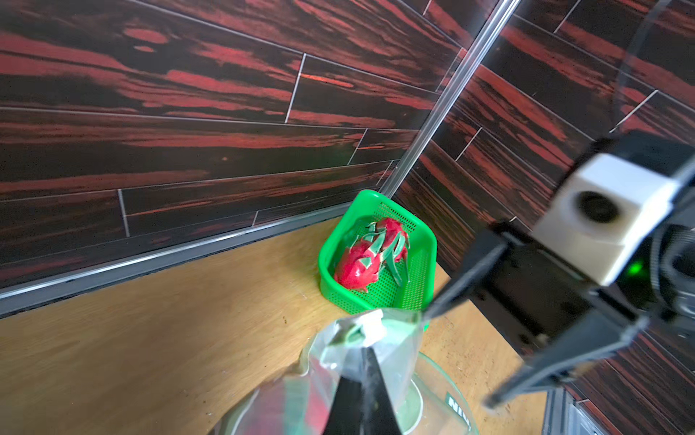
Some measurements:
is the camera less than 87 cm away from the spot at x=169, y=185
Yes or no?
Yes
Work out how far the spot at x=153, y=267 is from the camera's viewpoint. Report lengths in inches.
Roughly 16.8 in.
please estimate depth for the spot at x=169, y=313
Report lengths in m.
It's roughly 0.395 m from the lens.
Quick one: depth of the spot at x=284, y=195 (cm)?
56.9 cm.
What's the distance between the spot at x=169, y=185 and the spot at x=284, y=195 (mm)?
About 230 mm apart.
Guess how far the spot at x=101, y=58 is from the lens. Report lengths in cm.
Looks like 23.7 cm.
